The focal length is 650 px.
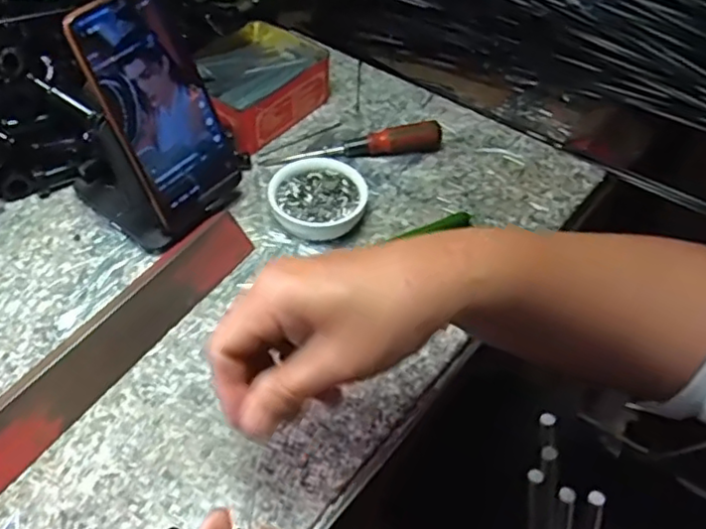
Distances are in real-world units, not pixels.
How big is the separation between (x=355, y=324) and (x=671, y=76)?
0.450 m

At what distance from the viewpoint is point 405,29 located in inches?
27.88

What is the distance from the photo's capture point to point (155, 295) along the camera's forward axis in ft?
1.422

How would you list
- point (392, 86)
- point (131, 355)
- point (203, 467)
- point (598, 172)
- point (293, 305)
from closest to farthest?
point (293, 305) < point (203, 467) < point (131, 355) < point (598, 172) < point (392, 86)

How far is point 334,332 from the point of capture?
0.292 meters

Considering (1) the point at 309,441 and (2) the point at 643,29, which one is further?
(2) the point at 643,29

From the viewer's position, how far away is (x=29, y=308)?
1.434ft

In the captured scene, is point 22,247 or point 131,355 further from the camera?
point 22,247

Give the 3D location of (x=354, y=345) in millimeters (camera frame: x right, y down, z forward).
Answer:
(0, 35, 292)

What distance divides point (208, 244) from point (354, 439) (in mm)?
169

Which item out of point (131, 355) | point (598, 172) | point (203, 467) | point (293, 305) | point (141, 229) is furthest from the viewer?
point (598, 172)

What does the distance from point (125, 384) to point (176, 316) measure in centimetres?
5.8

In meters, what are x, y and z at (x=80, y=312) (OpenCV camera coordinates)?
(-0.189, 0.033, 0.439)

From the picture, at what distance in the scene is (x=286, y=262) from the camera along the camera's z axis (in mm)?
302

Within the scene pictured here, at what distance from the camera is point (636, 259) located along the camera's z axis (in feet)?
1.213

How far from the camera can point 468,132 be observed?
59.0cm

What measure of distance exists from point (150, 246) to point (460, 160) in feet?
0.885

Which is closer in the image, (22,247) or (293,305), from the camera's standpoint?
(293,305)

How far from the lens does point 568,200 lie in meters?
0.538

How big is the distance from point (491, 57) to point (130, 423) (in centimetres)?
49.6

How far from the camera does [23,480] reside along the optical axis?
1.192ft

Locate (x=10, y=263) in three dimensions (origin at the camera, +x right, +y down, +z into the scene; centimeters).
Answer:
(-25.6, 0.0, 46.2)

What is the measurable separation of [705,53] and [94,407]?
584 mm
